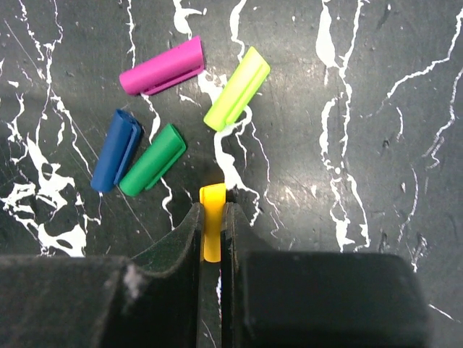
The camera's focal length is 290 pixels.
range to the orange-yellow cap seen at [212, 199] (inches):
5.6
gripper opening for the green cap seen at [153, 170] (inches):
0.6
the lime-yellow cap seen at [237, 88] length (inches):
1.6
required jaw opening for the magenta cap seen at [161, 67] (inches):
0.6
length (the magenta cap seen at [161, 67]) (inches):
1.6
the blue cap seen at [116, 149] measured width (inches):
0.6
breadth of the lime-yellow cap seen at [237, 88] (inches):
0.5
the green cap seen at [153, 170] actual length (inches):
1.6
